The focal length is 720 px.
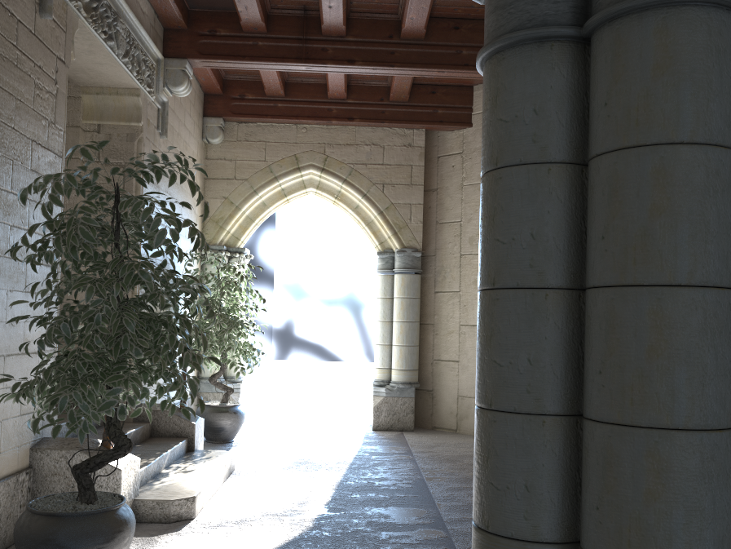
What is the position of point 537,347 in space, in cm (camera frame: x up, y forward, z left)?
(-13, 132, -32)

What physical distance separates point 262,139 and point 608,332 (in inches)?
244

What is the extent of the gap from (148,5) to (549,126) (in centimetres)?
445

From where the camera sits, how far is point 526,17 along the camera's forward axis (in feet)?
4.50

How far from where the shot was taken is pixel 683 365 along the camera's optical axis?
1149 millimetres

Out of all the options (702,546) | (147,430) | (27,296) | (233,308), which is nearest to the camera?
(702,546)

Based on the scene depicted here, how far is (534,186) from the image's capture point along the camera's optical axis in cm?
134

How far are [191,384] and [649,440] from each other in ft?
5.94

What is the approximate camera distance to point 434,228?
7.22m

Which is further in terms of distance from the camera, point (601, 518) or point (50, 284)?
point (50, 284)

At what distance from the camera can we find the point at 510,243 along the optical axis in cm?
136

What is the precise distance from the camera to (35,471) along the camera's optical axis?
3275mm

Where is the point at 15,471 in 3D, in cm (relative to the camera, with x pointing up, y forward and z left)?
(-86, 315, 153)

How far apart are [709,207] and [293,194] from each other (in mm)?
6210

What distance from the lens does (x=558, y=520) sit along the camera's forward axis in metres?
1.29

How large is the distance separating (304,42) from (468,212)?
2341mm

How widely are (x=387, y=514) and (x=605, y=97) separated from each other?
9.68 ft

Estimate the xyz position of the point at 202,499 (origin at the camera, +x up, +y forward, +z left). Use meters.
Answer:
(-1.18, 3.75, 0.85)

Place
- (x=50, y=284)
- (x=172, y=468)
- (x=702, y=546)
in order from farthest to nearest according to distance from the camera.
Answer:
(x=172, y=468)
(x=50, y=284)
(x=702, y=546)

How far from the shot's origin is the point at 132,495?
3457 millimetres

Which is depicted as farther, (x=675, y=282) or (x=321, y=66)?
(x=321, y=66)

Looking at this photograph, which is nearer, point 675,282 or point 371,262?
point 675,282

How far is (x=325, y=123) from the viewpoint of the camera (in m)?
7.03
